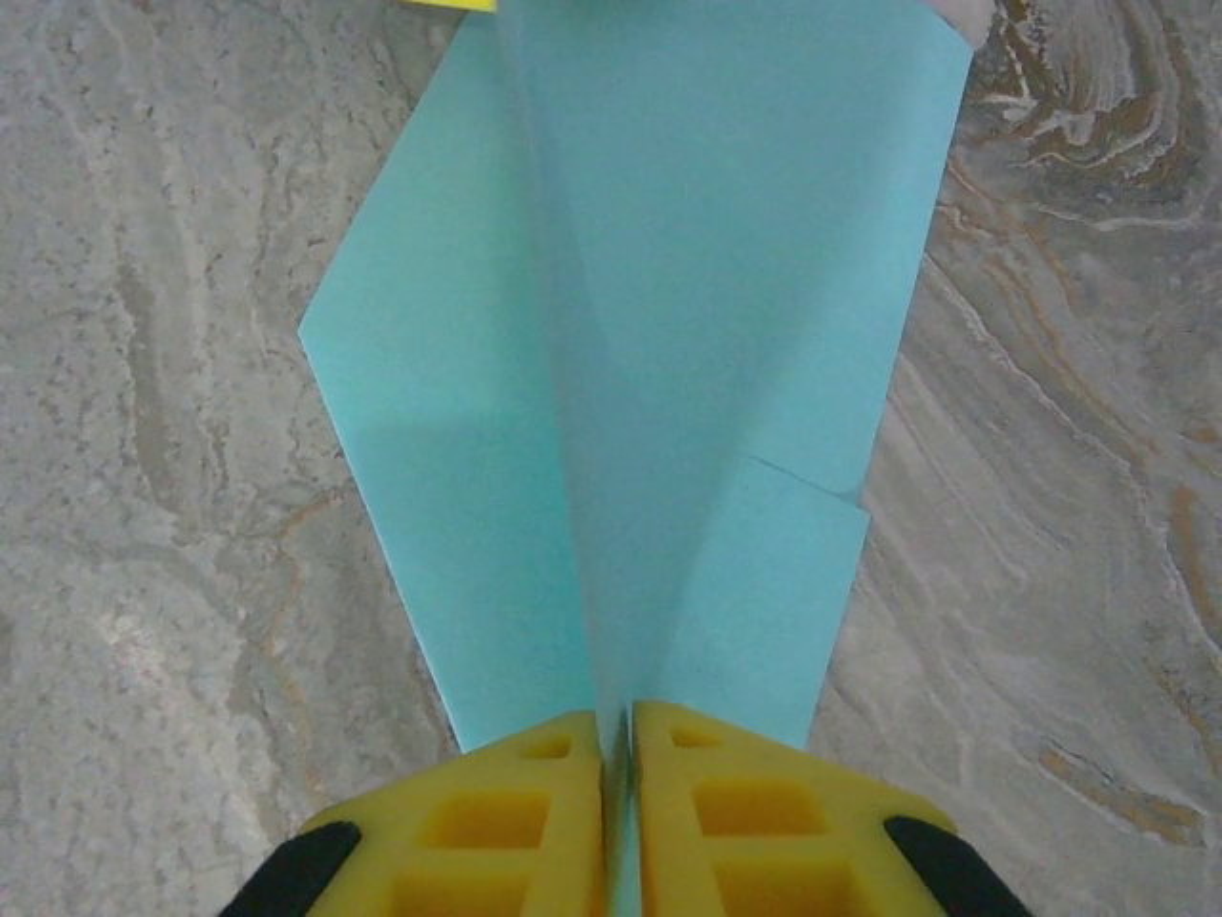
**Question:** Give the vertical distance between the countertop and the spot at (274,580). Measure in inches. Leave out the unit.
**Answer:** 0.0

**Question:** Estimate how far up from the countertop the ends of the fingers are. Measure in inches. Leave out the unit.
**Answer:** 0.7

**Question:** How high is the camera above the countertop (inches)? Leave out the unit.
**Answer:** 4.6

